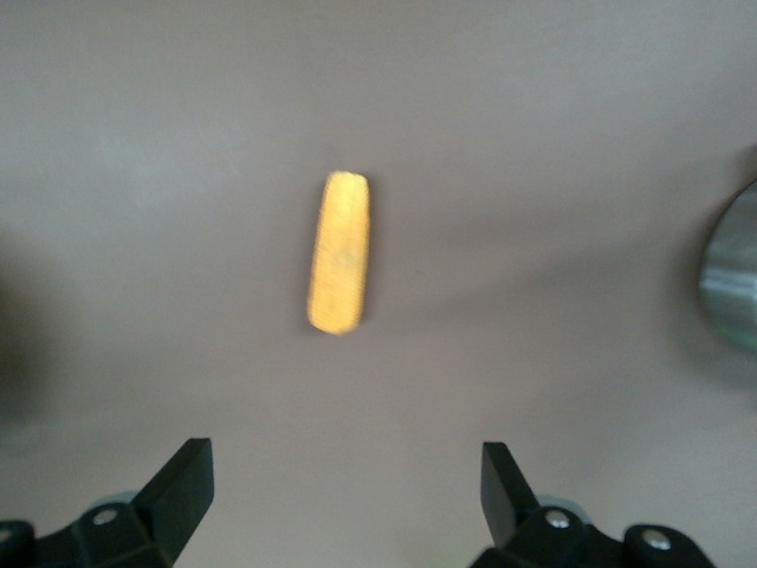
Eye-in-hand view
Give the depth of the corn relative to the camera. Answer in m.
0.432m.
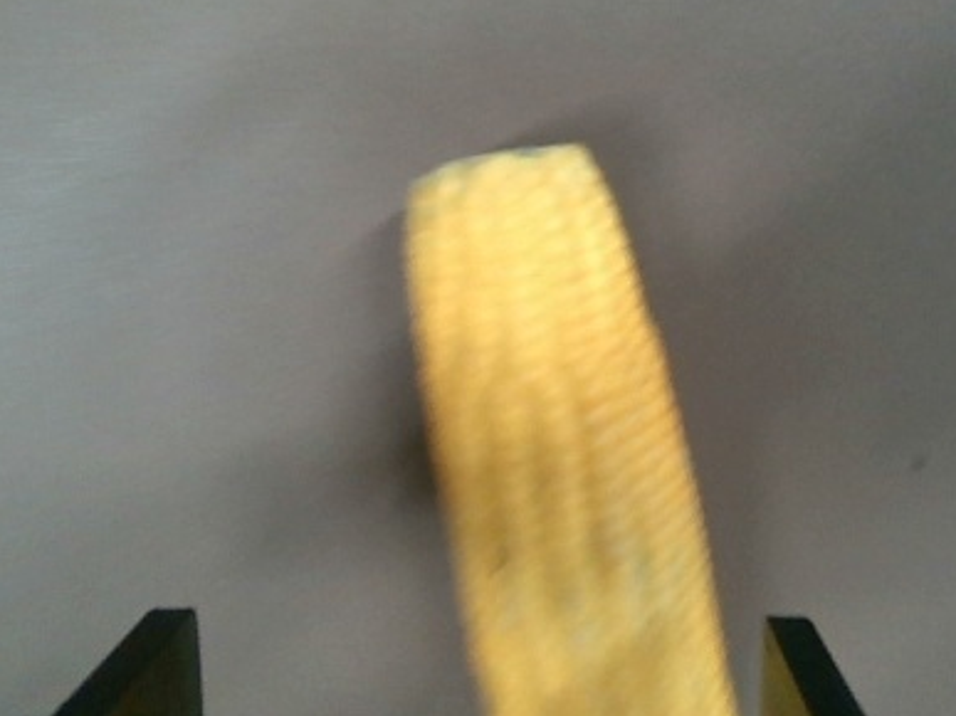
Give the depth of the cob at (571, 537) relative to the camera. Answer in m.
0.176m.
